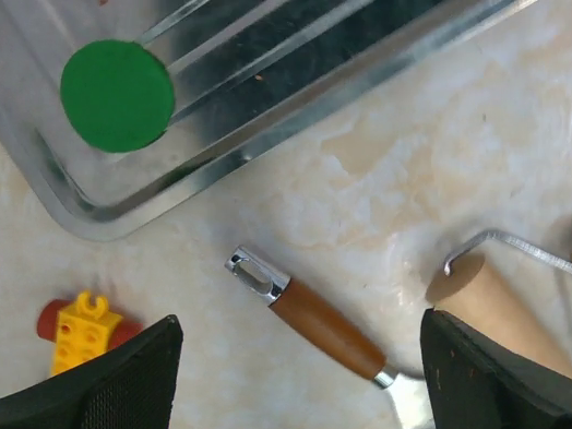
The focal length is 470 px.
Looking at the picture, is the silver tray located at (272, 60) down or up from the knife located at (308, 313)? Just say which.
Up
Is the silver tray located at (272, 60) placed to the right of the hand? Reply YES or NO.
NO
